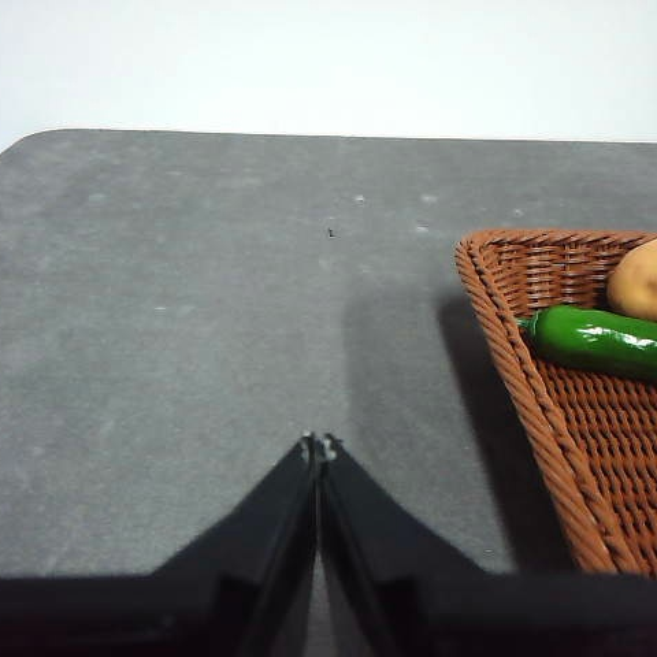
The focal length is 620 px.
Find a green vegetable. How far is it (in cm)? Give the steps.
Position in the image: (598, 341)
Endpoints: (629, 377), (643, 320)
Apparent span = sqrt((643 - 629)^2 + (377 - 320)^2) = 59 px
Real span ≈ 3.0 cm
Distance = focal length * real span / apparent span = 620 * 3.0 / 59 = 31.5 cm
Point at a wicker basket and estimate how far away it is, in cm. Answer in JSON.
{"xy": [641, 461], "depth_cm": 28.3}
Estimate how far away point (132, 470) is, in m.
0.284
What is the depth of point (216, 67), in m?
0.696
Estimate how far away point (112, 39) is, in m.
0.674
